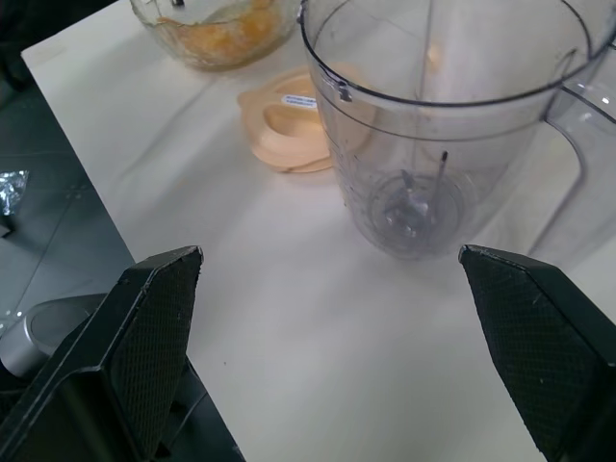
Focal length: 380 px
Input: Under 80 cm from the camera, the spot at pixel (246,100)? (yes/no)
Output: yes
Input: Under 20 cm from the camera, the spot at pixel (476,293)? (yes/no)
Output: yes
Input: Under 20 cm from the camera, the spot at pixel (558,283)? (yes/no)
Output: yes
